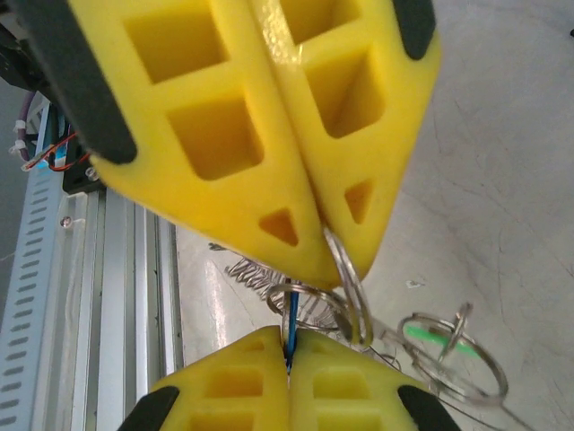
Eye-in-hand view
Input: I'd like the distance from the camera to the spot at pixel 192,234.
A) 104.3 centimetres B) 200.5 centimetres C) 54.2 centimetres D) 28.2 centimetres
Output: D)
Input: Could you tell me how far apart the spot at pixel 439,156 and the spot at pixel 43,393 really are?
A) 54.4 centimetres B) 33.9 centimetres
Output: B)
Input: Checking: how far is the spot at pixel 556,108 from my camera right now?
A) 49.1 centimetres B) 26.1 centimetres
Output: B)
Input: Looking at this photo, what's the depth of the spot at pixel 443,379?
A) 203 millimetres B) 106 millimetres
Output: A)
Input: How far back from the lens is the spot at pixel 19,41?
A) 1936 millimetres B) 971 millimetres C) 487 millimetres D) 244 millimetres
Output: D)
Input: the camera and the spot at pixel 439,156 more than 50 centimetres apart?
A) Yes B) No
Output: B)
